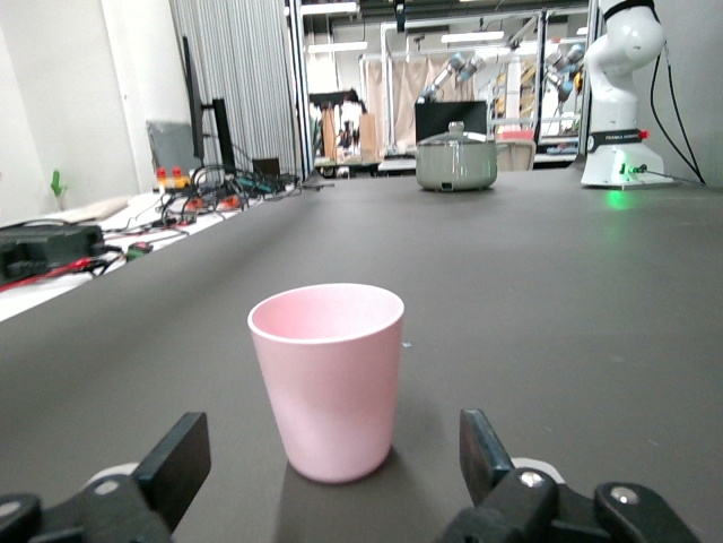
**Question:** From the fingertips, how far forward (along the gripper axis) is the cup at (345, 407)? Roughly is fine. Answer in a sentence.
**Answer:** The cup at (345, 407) is 3 cm ahead.

